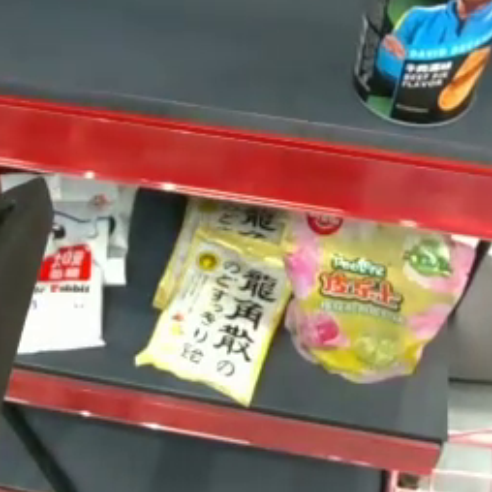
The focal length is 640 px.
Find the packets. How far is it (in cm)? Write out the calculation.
Location: (246, 293)
Edge pixels: (193, 380), (241, 251)
Size in the image = sqrt((241 - 193)^2 + (380 - 251)^2) = 138 px
Real size ≈ 16.0 cm
Distance from the camera = focal length * real size / size in the image = 640 * 16.0 / 138 = 74.2 cm
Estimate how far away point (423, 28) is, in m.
0.281
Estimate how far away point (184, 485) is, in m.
1.008
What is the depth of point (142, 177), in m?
0.349
